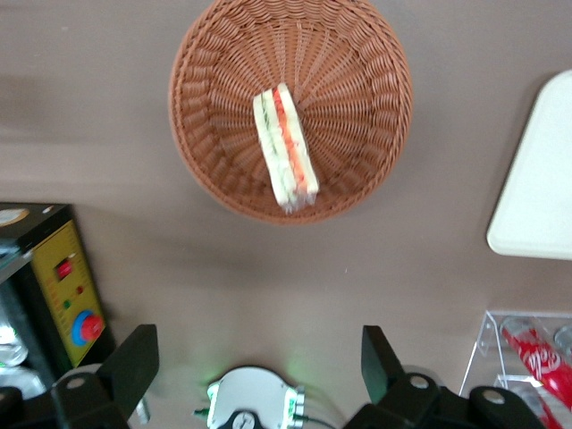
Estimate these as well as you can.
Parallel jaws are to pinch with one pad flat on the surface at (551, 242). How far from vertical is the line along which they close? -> approx. 1°
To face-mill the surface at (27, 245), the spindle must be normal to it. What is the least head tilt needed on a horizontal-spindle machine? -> approx. 0°
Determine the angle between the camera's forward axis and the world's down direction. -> approx. 27°
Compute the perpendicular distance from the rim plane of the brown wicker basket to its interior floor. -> approx. 1.7 inches
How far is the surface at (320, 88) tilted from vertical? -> approx. 86°
